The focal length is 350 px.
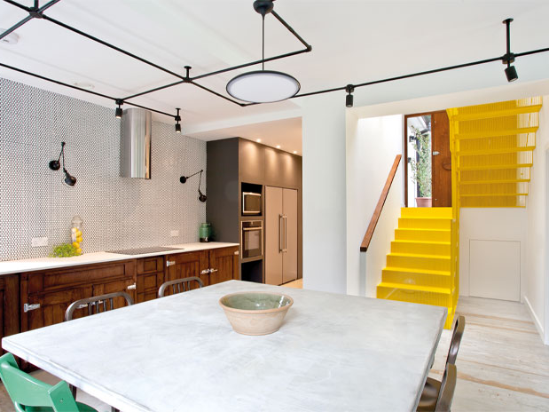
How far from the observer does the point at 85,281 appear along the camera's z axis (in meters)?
3.07

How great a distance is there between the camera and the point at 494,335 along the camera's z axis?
11.9 feet

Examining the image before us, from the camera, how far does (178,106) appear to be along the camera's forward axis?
3.97 metres

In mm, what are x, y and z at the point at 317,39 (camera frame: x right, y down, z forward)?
(307, -1175, 2481)

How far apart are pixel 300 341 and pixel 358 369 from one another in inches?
11.3

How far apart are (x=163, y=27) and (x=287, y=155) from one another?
4.07 meters

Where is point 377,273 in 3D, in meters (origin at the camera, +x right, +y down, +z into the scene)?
(1.20, 0.79, 4.10)

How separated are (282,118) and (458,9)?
2.16m

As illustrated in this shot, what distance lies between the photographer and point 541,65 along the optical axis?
8.69 ft

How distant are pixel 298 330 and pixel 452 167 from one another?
3599 mm

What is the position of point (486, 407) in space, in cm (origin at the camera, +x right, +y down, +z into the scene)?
(139, 131, 230)

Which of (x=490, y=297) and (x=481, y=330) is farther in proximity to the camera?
(x=490, y=297)

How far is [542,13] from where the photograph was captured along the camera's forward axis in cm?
219

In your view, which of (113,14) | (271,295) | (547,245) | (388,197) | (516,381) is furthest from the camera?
(388,197)

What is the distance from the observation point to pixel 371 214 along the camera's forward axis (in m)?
4.28

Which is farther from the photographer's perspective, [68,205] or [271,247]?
[271,247]

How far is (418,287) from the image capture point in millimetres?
4065

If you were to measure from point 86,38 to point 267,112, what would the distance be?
2.10 metres

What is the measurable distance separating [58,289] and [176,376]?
2407 mm

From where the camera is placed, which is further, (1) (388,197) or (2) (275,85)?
(1) (388,197)

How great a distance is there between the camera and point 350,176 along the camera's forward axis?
356 cm

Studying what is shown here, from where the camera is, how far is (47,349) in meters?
1.24

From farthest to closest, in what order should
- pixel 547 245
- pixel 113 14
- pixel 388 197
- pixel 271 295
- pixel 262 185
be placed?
1. pixel 262 185
2. pixel 388 197
3. pixel 547 245
4. pixel 113 14
5. pixel 271 295
